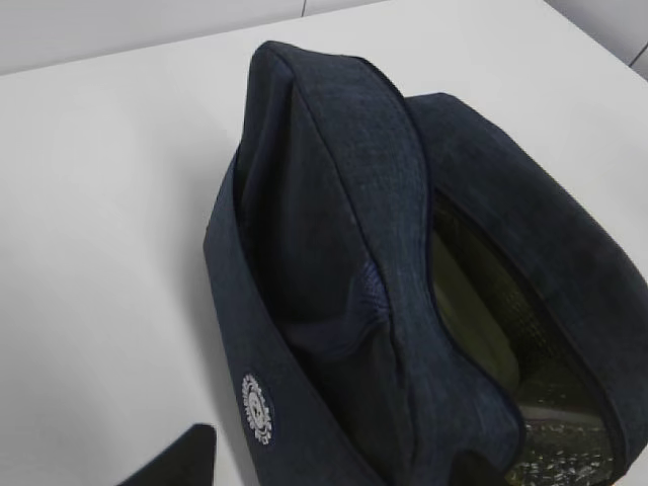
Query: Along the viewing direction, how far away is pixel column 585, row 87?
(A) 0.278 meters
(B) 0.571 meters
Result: B
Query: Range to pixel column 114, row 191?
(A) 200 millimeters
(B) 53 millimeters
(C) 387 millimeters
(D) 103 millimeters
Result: C
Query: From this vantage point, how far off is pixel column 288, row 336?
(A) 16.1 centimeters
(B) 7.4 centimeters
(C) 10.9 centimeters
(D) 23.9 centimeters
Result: D
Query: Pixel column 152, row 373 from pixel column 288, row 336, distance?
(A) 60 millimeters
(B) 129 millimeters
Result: B
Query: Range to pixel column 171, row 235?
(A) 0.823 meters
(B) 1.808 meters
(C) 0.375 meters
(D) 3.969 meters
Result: C
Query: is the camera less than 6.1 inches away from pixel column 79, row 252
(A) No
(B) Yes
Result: A
